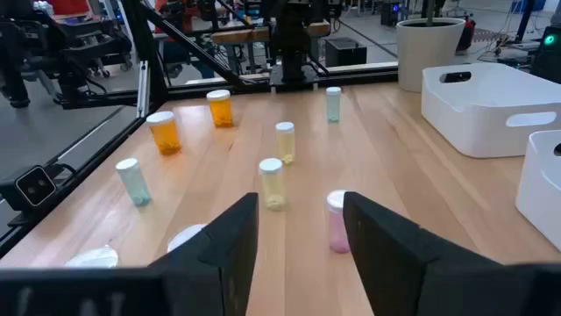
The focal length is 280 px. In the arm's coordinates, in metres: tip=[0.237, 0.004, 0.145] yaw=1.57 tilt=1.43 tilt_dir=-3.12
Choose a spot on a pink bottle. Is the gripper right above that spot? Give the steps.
Pink bottle: pixel (339, 247)
Going straight down, the gripper lands: below the image
Gap right in the image ≈ 0.035 m
Gap up in the image ≈ 0.116 m
Image right, in the arm's axes = (cos(yaw), sin(yaw)) = (cos(1.57), sin(1.57)) = (0.001, 1.000)
Image up, in the arm's axes = (-sin(yaw), cos(yaw)) = (-1.000, 0.001)
Move = gap right · image right + gap up · image up = 0.035 · (0.001, 1.000) + 0.116 · (-1.000, 0.001) = (-0.116, 0.035) m
Target = tip + move = (0.237, 0.004) + (-0.116, 0.035) = (0.121, 0.039) m
Length of the move = √((-0.116)² + 0.035²) = 0.121 m
Lined up (within 0.02 m)? 0.121 ≥ 0.02, so no
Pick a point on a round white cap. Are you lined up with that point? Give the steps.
Round white cap: pixel (160, 118)
Going straight down, the gripper lands: below the image
Gap right in the image ≈ -0.218 m
Gap up in the image ≈ 0.359 m
Image right, in the arm's axes = (cos(yaw), sin(yaw)) = (cos(1.57), sin(1.57)) = (0.001, 1.000)
Image up, in the arm's axes = (-sin(yaw), cos(yaw)) = (-1.000, 0.001)
Move = gap right · image right + gap up · image up = -0.218 · (0.001, 1.000) + 0.359 · (-1.000, 0.001) = (-0.359, -0.218) m
Target = tip + move = (0.237, 0.004) + (-0.359, -0.218) = (-0.122, -0.214) m
Length of the move = √((-0.359)² + (-0.218)²) = 0.420 m
Lined up (within 0.02 m)? 0.420 ≥ 0.02, so no
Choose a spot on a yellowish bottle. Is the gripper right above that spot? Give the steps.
Yellowish bottle: pixel (285, 127)
Going straight down, the gripper lands: below the image
Gap right in the image ≈ -0.011 m
Gap up in the image ≈ 0.287 m
Image right, in the arm's axes = (cos(yaw), sin(yaw)) = (cos(1.57), sin(1.57)) = (0.001, 1.000)
Image up, in the arm's axes = (-sin(yaw), cos(yaw)) = (-1.000, 0.001)
Move = gap right · image right + gap up · image up = -0.011 · (0.001, 1.000) + 0.287 · (-1.000, 0.001) = (-0.287, -0.011) m
Target = tip + move = (0.237, 0.004) + (-0.287, -0.011) = (-0.050, -0.007) m
Length of the move = √((-0.287)² + (-0.011)²) = 0.287 m
Lined up (within 0.02 m)? 0.287 ≥ 0.02, so no
